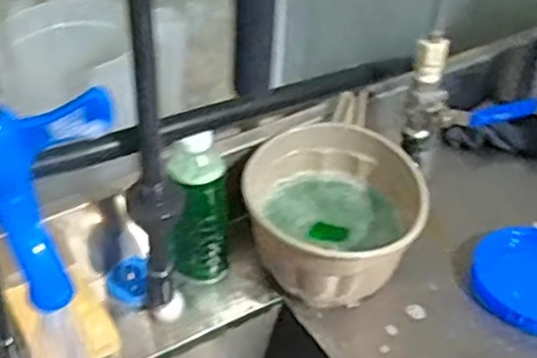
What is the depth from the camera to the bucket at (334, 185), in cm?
72.2
